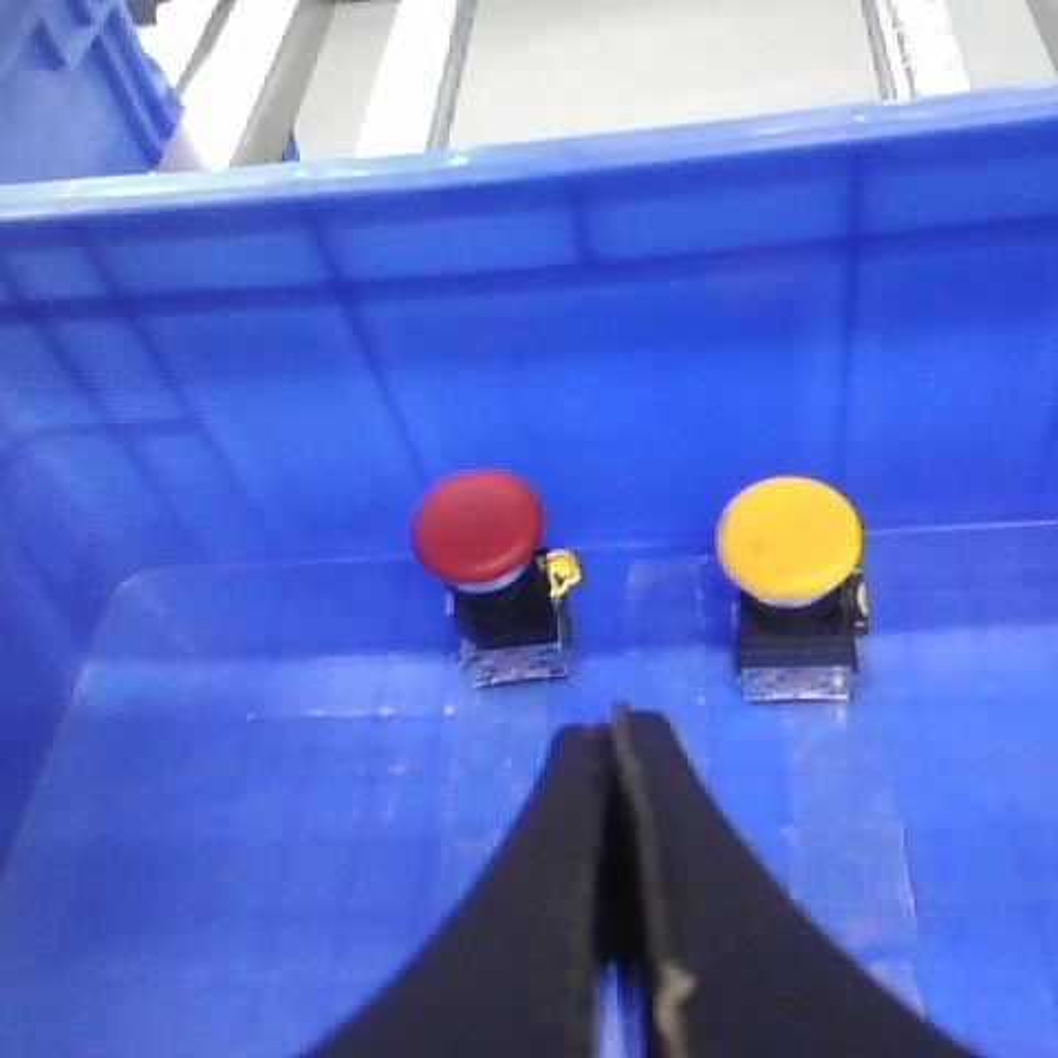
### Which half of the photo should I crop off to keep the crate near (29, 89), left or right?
right

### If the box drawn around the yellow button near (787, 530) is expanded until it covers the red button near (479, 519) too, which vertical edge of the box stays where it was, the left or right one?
right

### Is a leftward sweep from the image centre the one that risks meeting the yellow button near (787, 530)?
no

